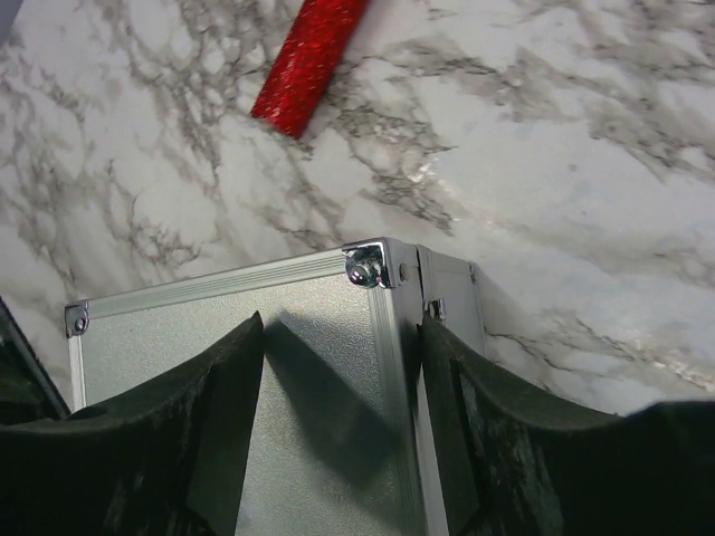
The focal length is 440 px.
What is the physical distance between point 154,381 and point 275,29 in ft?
1.10

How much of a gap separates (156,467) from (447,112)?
0.28 meters

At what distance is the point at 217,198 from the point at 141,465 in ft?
1.08

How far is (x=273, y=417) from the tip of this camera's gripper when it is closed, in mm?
39

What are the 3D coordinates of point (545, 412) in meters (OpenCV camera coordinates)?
(0.030, 0.023, 0.069)

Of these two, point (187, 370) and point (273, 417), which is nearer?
point (187, 370)

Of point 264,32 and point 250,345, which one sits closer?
point 250,345

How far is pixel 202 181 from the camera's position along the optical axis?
0.37 m

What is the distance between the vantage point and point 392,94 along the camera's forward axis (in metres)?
0.31

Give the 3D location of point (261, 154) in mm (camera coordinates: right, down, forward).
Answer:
(-79, -92, 350)

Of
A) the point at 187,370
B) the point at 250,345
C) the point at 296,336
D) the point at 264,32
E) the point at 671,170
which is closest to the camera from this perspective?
the point at 187,370

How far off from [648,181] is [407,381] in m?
0.20

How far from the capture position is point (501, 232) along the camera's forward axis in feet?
0.90

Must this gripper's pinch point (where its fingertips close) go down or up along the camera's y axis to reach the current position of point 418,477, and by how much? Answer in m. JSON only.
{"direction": "down", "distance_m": 0.042}

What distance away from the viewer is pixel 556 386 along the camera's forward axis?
259mm

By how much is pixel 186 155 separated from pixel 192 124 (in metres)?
0.03

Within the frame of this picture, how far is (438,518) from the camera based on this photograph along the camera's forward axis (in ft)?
0.44

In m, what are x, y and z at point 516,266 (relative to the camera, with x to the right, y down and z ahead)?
(0.096, -0.002, 0.270)

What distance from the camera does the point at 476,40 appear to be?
0.28 metres

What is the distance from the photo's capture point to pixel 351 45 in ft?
1.05

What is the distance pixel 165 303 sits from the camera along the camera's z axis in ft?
0.57

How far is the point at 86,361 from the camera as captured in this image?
18.8 cm

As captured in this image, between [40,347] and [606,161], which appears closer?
[606,161]

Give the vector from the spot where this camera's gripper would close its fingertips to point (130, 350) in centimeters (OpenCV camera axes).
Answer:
(-8.8, 1.3, 3.0)

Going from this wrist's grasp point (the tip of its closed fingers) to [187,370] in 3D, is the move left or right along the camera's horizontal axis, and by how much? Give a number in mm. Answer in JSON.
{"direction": "left", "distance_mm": 33}

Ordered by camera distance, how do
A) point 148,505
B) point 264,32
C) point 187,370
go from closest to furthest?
point 148,505
point 187,370
point 264,32

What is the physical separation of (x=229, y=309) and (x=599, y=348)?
8.22 inches
